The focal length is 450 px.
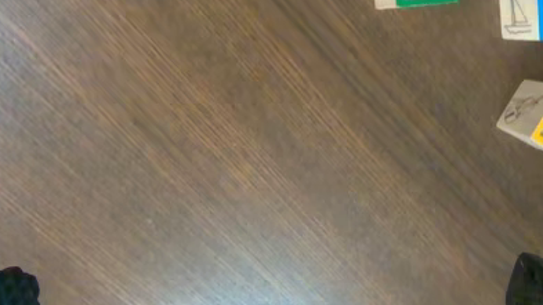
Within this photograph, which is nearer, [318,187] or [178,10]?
[178,10]

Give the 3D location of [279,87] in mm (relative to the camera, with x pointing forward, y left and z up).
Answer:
(240, -4, 35)

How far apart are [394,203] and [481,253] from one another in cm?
6.6

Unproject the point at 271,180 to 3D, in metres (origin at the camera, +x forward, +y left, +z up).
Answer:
(0.254, 0.000, -0.015)

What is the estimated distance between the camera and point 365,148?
0.253 meters

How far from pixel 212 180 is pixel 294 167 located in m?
0.047

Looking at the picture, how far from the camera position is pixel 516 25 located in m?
0.229

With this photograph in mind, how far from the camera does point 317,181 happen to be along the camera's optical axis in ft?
0.840

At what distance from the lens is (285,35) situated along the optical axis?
0.763 ft

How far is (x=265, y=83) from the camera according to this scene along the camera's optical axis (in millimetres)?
239

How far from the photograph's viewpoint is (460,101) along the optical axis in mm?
251

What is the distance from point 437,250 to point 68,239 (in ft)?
0.709

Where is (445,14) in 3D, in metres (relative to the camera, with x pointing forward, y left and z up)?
(0.237, -0.092, 0.074)

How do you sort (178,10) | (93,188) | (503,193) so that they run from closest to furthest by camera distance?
(178,10)
(93,188)
(503,193)

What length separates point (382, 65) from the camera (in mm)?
242

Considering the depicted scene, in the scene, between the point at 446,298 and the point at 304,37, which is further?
the point at 446,298

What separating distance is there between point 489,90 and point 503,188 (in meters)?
0.060

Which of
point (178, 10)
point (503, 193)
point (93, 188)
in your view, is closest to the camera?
point (178, 10)

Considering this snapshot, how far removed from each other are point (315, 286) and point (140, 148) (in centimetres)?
13.2

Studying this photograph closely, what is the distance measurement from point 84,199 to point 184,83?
0.282 feet

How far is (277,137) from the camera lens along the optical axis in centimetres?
24.7

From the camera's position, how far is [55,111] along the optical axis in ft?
0.764

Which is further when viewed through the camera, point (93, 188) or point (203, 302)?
point (203, 302)
